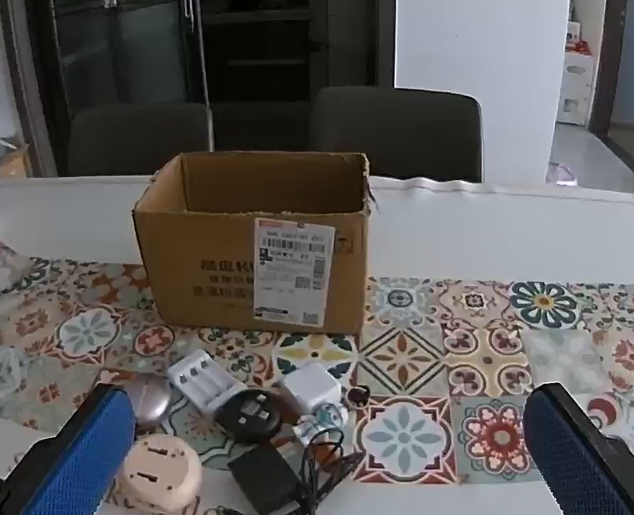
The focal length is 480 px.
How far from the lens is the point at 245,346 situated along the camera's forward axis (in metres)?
0.513

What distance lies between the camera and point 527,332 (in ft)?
1.678

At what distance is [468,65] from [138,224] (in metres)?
1.386

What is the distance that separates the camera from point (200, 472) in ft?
1.172

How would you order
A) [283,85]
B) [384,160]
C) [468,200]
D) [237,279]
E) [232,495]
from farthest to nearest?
[283,85] → [384,160] → [468,200] → [237,279] → [232,495]

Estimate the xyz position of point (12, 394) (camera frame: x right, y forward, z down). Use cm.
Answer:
(-34.2, 44.4, 15.5)

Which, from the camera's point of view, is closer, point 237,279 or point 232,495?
point 232,495

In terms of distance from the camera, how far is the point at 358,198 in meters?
0.574

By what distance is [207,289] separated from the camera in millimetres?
502

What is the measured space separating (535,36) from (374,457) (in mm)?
1536

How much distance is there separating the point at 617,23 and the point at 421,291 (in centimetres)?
369.4

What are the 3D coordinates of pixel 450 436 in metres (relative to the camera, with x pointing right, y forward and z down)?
(0.121, 0.404, 0.164)

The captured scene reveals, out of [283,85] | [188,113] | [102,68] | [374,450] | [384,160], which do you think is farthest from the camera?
[283,85]

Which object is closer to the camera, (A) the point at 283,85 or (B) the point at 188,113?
(B) the point at 188,113

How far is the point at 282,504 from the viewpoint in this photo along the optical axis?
1.134 feet

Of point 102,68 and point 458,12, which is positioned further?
point 102,68

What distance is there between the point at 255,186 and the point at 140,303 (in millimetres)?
208

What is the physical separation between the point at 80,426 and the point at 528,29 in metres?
1.712

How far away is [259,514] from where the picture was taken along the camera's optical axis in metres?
0.337

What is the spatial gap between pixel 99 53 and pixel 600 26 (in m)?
3.549

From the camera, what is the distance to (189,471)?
349 mm

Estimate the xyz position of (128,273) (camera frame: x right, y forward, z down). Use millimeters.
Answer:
(-263, 633, 23)

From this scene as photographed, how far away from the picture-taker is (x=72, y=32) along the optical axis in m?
1.658
